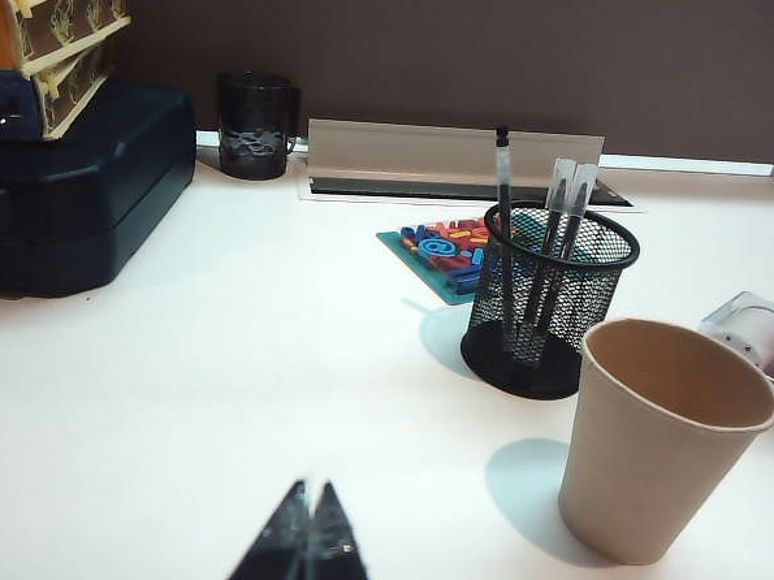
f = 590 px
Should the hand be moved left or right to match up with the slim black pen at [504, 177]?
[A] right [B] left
A
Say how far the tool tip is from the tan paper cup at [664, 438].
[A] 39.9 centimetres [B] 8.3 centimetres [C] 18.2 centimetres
C
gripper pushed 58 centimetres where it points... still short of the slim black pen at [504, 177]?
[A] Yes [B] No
B
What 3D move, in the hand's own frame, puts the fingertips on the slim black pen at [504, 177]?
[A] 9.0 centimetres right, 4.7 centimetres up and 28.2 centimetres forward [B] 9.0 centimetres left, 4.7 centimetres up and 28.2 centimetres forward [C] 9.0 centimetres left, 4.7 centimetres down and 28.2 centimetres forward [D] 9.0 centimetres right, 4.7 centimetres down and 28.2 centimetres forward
D
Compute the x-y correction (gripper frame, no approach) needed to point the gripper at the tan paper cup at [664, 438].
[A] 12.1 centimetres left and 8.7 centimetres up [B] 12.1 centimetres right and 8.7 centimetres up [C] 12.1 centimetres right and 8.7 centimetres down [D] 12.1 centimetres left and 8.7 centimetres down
C
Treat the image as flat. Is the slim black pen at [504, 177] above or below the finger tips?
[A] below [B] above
B
